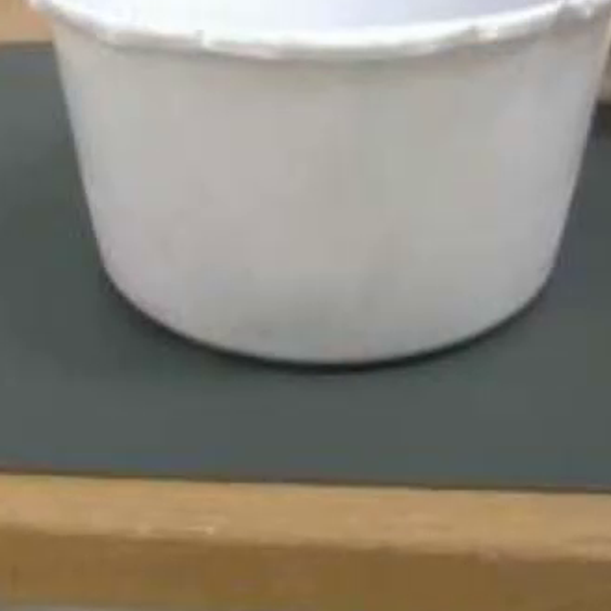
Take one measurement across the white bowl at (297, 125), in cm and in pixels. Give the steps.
Physical size ≈ 18.0 cm
Edges: (71, 125), (587, 125)
Size in pixels = 587 - 71 = 516 px
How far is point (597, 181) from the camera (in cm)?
43.6
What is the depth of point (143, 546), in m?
0.283
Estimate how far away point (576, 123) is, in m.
0.315
